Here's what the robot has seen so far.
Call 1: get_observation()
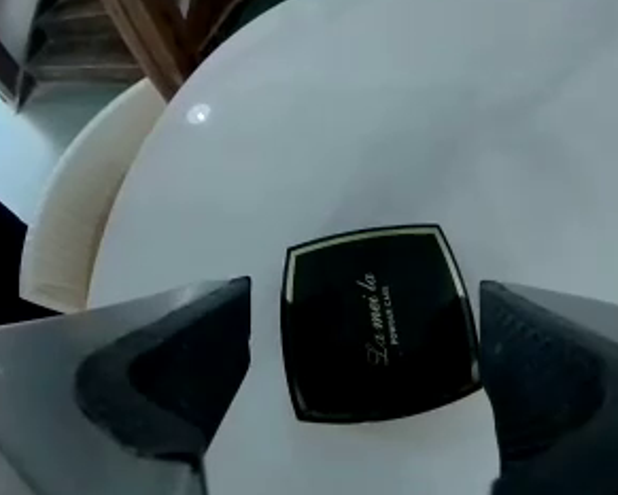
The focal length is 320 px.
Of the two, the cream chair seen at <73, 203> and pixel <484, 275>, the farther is the cream chair seen at <73, 203>.
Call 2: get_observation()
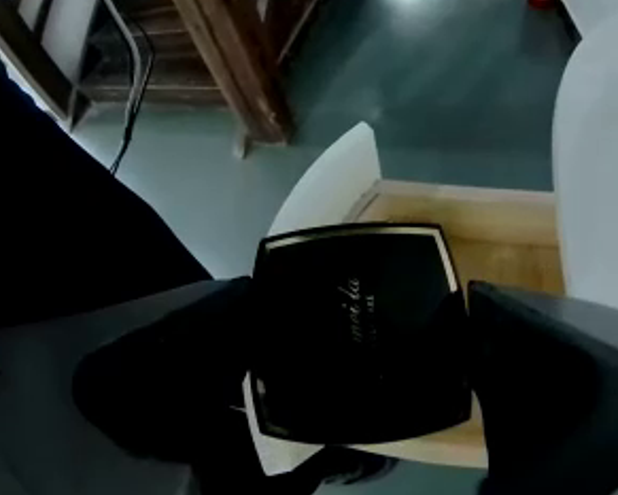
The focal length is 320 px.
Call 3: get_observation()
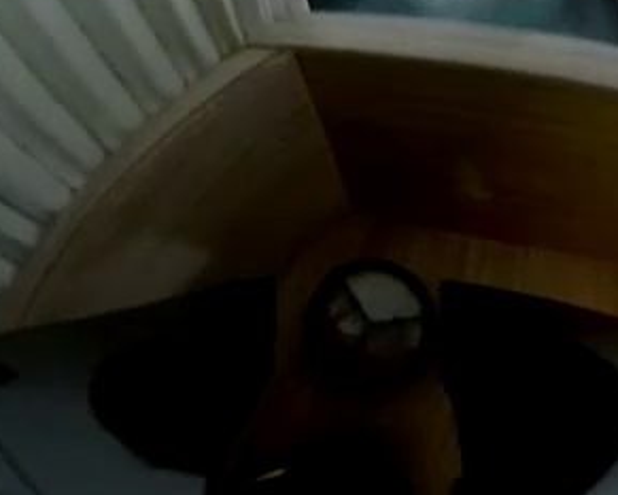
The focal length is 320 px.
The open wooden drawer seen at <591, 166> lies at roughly 7 cm from the camera.
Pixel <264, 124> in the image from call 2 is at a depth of 107 cm.
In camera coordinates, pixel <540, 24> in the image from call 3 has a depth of 75 cm.
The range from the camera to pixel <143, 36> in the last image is 6 cm.
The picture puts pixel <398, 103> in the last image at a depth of 7 cm.
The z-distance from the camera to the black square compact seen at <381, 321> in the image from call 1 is 11 cm.
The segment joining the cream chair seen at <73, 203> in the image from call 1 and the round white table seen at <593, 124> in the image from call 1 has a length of 45 cm.
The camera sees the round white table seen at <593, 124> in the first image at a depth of 14 cm.
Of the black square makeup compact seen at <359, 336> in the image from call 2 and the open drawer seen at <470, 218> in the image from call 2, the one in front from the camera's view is the black square makeup compact.
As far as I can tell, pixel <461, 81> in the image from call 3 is 6 cm from the camera.
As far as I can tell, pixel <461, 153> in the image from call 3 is 8 cm from the camera.
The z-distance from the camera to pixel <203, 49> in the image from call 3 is 7 cm.
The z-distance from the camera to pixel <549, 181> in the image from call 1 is 13 cm.
